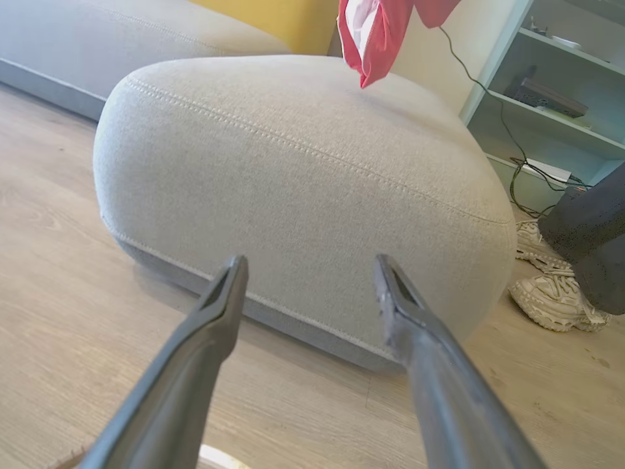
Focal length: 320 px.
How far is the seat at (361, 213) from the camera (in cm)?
38.8
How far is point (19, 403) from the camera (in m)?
0.359
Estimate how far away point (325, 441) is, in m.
0.429
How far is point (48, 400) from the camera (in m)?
0.372
